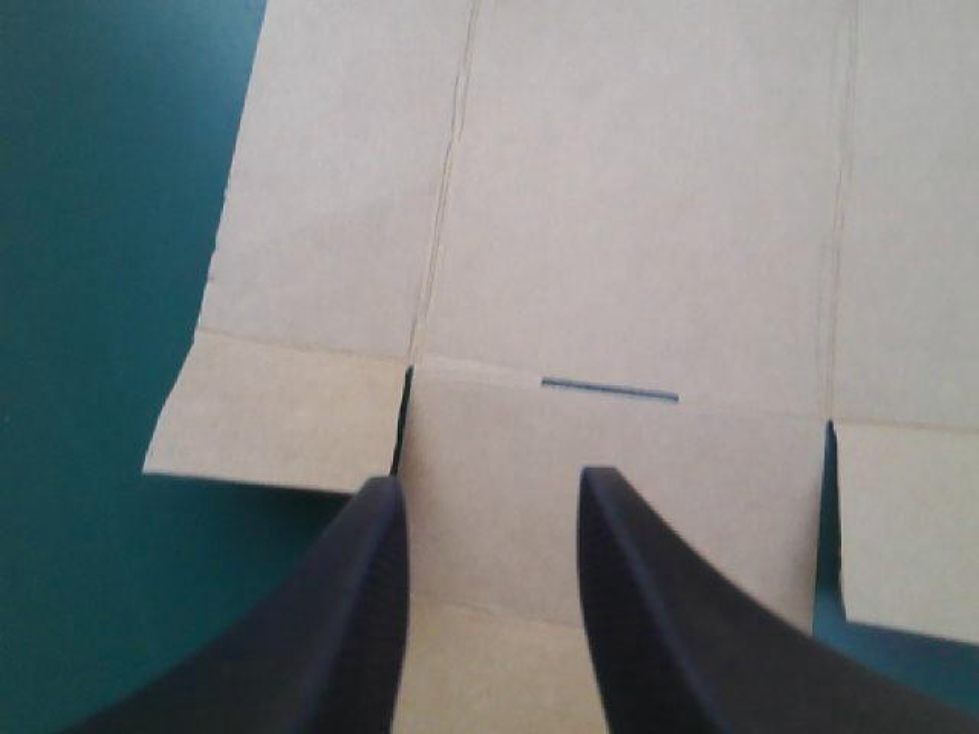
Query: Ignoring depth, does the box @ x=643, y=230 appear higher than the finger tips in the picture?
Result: yes
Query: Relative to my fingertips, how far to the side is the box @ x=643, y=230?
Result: 0.072 m right
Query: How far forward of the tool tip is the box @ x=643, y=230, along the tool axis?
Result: 0.232 m
